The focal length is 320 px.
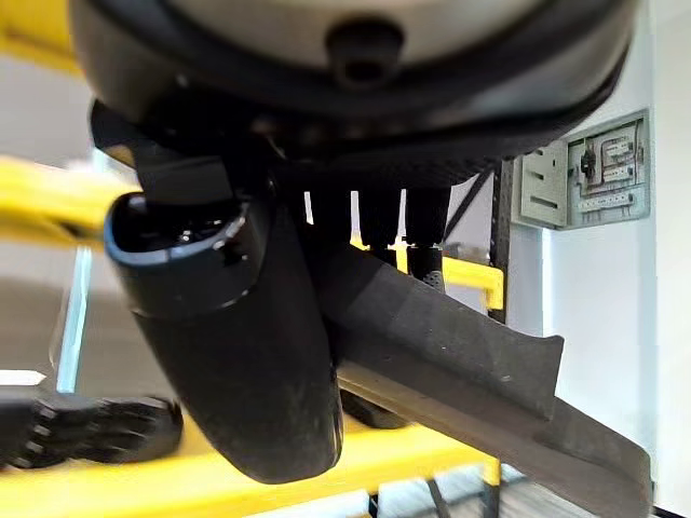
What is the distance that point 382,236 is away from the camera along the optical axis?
0.137 metres

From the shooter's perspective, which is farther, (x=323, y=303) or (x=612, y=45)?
(x=323, y=303)

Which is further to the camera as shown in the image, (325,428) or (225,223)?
(325,428)

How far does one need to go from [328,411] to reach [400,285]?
3.9cm

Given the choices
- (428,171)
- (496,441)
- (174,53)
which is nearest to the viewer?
(174,53)

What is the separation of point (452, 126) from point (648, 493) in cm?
15.7

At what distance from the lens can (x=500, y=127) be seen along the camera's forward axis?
56 millimetres

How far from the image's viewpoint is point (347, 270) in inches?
3.56

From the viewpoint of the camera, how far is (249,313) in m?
0.064

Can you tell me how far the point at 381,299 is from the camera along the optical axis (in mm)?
88

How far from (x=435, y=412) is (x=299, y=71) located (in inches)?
3.56

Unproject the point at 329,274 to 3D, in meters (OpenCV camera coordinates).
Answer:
(-0.004, 0.002, 0.088)

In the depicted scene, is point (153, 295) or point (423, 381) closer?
point (153, 295)

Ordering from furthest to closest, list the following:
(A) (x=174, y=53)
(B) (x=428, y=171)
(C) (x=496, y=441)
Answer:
(C) (x=496, y=441) > (B) (x=428, y=171) > (A) (x=174, y=53)

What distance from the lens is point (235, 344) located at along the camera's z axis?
0.066m

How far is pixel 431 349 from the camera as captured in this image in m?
0.086

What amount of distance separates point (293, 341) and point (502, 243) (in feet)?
2.851

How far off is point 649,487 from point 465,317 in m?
0.105

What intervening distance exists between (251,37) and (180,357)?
59mm

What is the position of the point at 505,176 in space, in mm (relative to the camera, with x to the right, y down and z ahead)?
(416, -239, 852)

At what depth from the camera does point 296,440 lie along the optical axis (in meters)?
0.083

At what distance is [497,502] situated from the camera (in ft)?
2.307

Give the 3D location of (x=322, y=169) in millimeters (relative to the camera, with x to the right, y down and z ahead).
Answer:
(-5, -20, 66)
